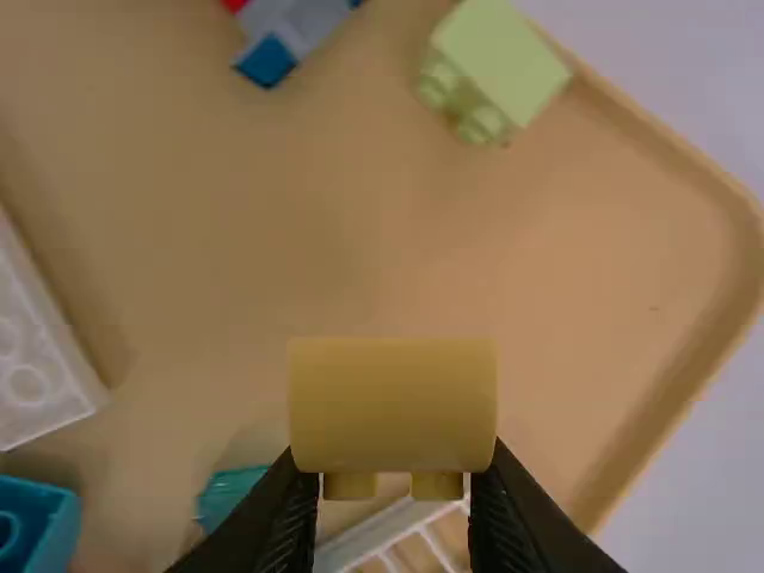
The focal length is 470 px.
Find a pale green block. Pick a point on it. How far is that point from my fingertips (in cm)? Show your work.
Where the fingertips would meet: at (394, 460), depth ≈ 9.5 cm
Pale green block: at (497, 68), depth ≈ 11.5 cm
Ahead = object depth - fingertip depth = 11.5 - 9.5 = 2.0 cm
Right of the fingertips ≈ 2.6 cm
Down from the fingertips ≈ -9.0 cm
Straight-line distance = sqrt(ahead^2 + right^2 + down^2) = sqrt(2.0^2 + 2.6^2 + (-9.0)^2) = 9.6 cm
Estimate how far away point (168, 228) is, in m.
0.147
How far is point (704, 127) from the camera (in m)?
0.154
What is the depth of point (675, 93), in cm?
15.2
